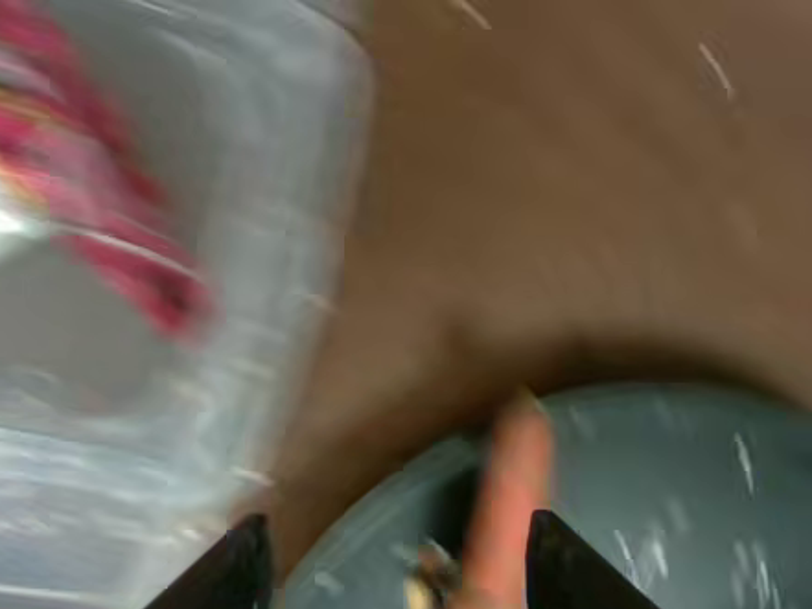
[request] The gripper should point straight at the red wrapper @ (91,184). How far must it move in each in-plane direction?
[reply] left by 10.9 centimeters, up by 2.7 centimeters
[request] Determine if the end effector, advanced 7 centimeters along its pointing direction, would still be short of the tub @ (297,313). True or false?
[reply] true
[request] How far away from the fingertips is the orange carrot?
[reply] approximately 15.4 centimeters
[request] Give me the side offset to the tub, measured from the fingertips.
[reply] left by 4.3 centimeters
[request] Camera distance of the red wrapper?
[reply] approximately 20.7 centimeters
